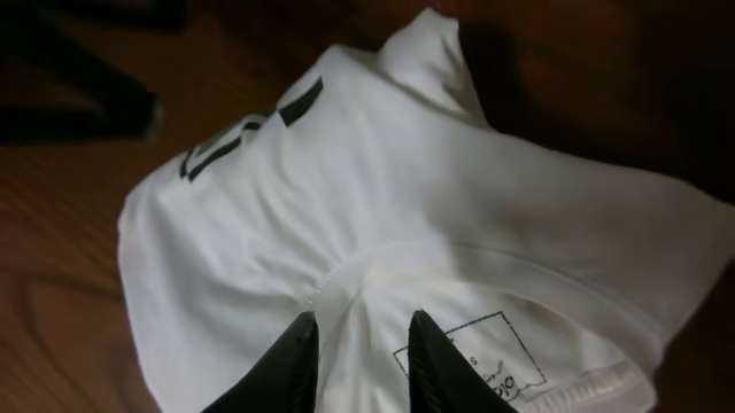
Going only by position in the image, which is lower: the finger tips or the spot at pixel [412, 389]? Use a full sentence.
The spot at pixel [412, 389] is lower in the image.
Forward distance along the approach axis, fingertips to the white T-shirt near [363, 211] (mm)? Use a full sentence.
In the pointing direction, the distance still to close between the jaws and the white T-shirt near [363, 211] is 75 millimetres.
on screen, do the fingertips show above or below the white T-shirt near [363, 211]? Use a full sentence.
In the 2D image, the fingertips are below the white T-shirt near [363, 211].
